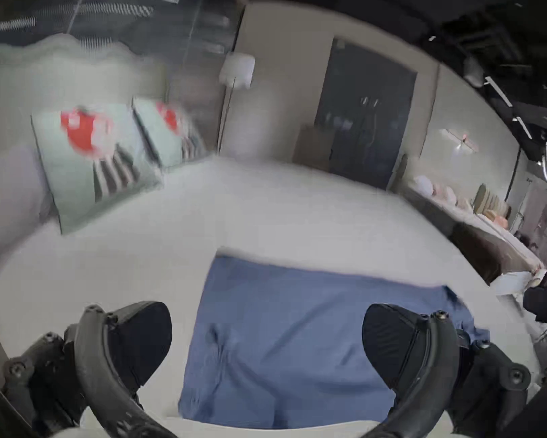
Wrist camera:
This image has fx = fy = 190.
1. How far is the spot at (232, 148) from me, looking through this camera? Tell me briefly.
It's about 266.6cm away.
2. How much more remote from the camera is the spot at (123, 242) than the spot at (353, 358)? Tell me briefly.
About 11.5cm further away.
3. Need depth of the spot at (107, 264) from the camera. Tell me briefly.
The depth is 27.8cm.
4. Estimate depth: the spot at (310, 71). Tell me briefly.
The spot at (310, 71) sits about 214.8cm away.
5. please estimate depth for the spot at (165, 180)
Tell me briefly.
I'd say 67.4cm.
